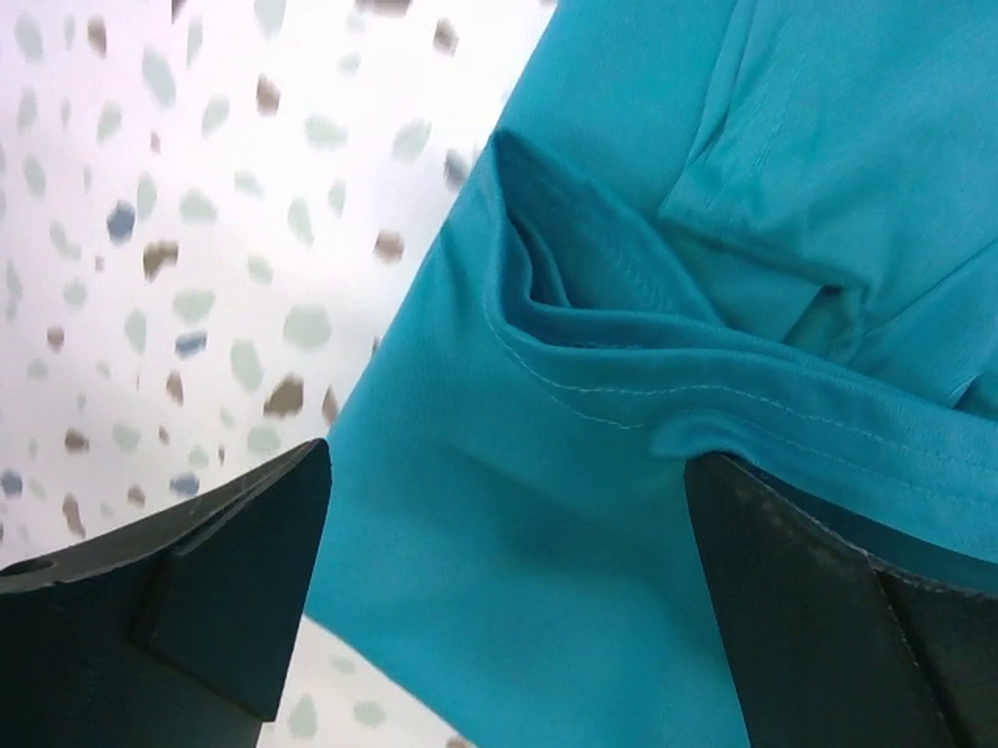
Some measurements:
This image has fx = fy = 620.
Prompt: sideways move needed to align with the teal t-shirt seen at (x=516, y=516)? Measure in inches.
Response: Estimate: 0.1in right.

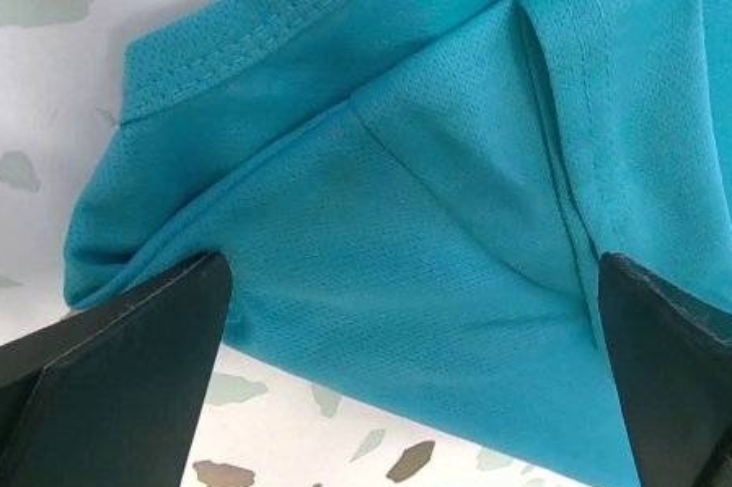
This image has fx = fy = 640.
Prompt: sideways move needed to align with the folded sleeve seen at (x=566, y=140)? Measure in inches.
Response: Estimate: 1.5in right.

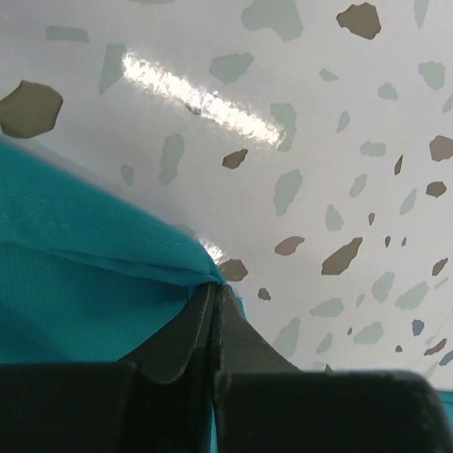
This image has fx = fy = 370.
Prompt: sideways move needed to align with the teal cloth seen at (x=183, y=269)? Measure in inches.
Response: Estimate: 0.5in left.

